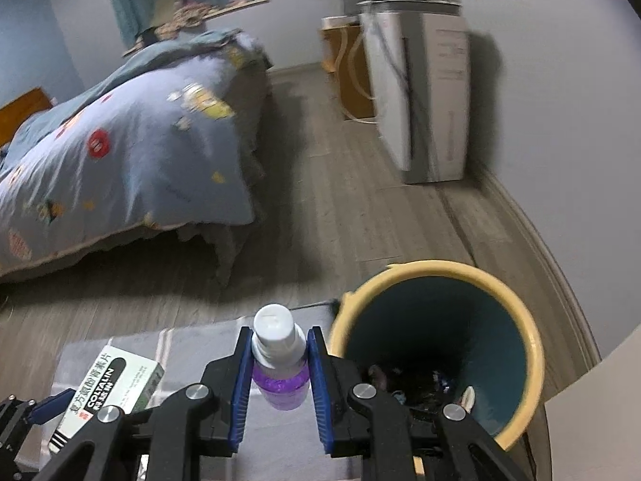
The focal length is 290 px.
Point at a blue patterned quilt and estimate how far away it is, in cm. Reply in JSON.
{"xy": [146, 149], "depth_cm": 56.1}
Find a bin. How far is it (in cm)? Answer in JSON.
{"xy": [423, 315], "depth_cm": 38.9}
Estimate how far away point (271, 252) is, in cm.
82.8
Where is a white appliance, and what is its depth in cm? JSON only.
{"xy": [415, 32], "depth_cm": 52.0}
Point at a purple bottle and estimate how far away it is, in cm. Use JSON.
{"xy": [280, 368], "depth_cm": 10.7}
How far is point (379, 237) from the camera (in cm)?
76.7
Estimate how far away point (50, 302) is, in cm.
96.2
